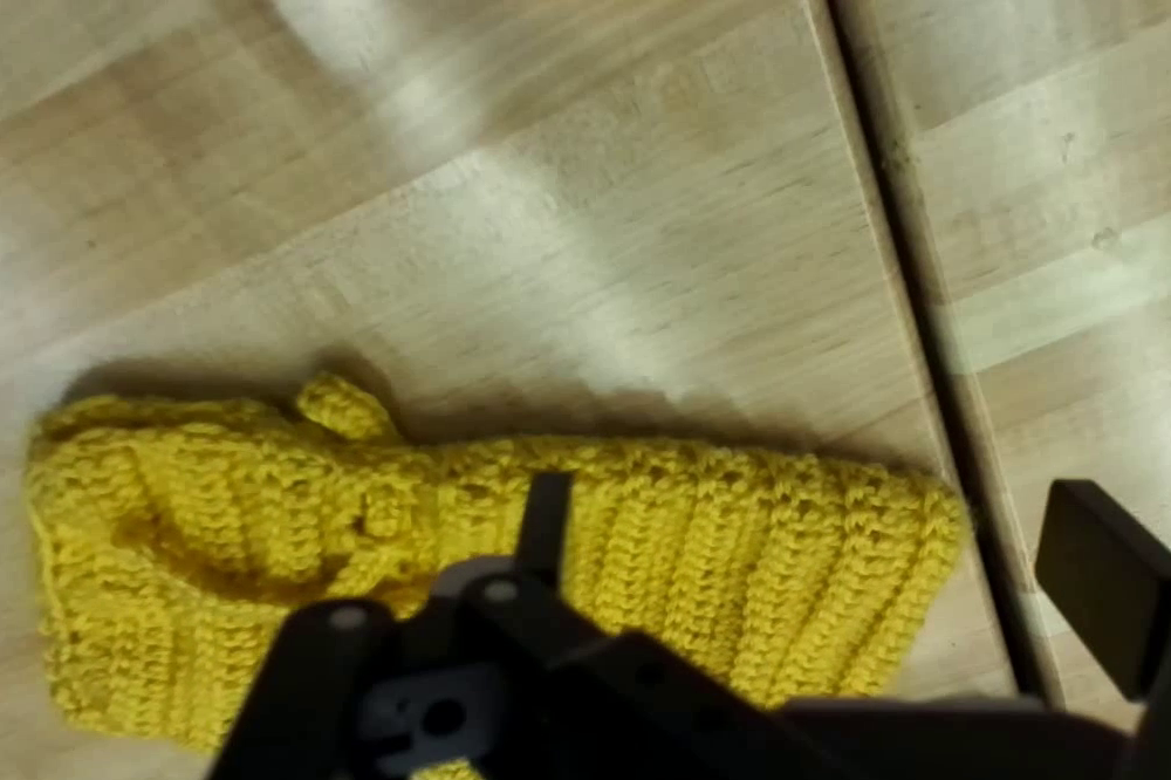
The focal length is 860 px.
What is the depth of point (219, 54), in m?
0.20
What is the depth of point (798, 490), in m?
0.25
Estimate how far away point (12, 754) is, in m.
0.32
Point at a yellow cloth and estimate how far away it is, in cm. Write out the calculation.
Position in the image: (678, 563)
Edge pixels: (38, 580), (959, 505)
Span in pixels = √((959 - 38)² + (580 - 505)²) = 924 px
Physical span ≈ 27.8 cm
Distance from the camera = focal length × physical span / span in pixels = 860 × 27.8 / 924 = 25.9 cm
